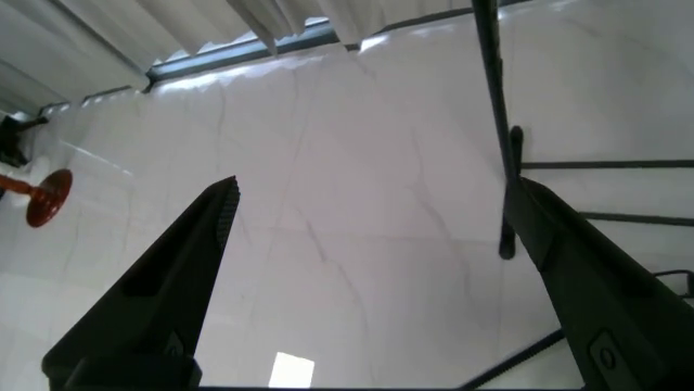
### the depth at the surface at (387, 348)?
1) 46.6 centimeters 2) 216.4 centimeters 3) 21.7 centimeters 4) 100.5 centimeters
4) 100.5 centimeters

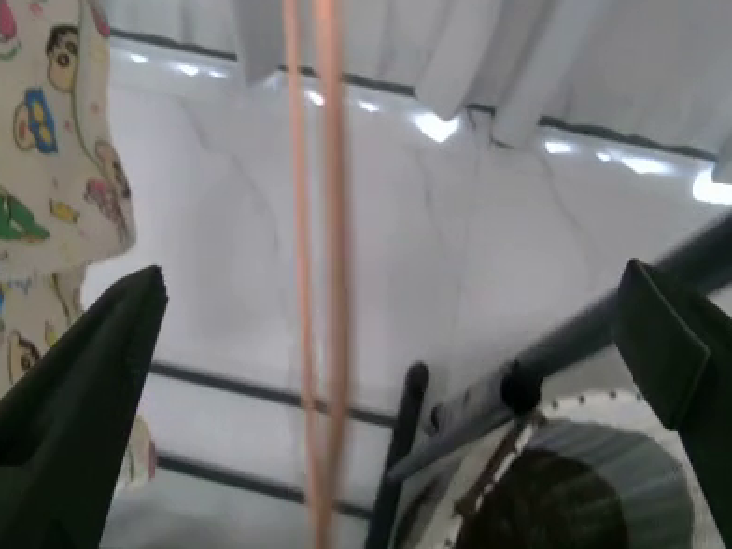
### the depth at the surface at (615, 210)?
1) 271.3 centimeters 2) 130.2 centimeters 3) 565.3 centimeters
2) 130.2 centimeters

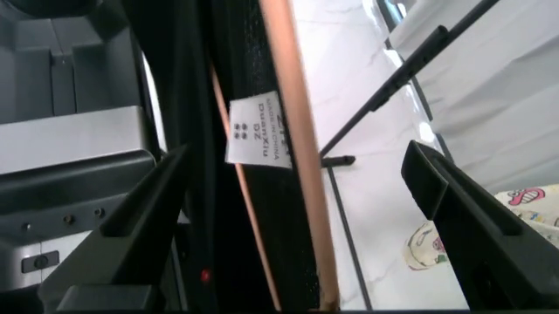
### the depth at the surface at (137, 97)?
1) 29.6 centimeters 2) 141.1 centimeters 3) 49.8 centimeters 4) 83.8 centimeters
1) 29.6 centimeters

